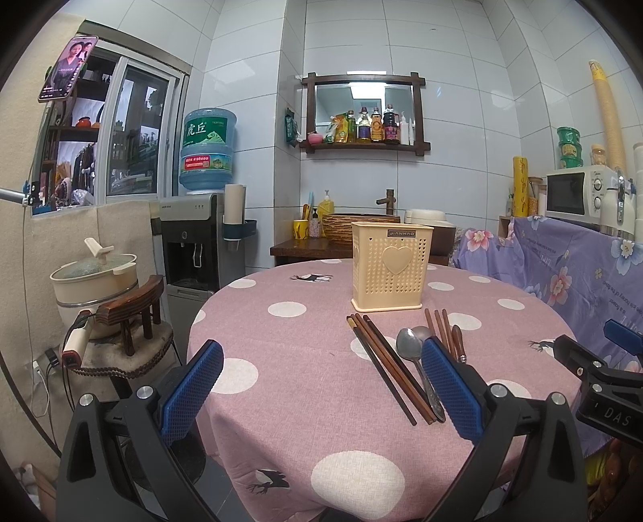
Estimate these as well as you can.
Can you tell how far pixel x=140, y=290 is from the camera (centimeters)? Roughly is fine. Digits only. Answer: 45
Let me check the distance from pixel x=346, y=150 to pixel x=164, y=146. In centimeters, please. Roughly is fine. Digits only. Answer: 103
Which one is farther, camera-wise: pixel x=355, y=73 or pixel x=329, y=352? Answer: pixel x=355, y=73
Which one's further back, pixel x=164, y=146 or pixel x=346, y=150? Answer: pixel x=346, y=150
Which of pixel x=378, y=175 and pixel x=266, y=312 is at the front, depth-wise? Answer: pixel x=266, y=312
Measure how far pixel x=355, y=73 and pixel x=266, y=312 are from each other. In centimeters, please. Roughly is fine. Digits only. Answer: 158
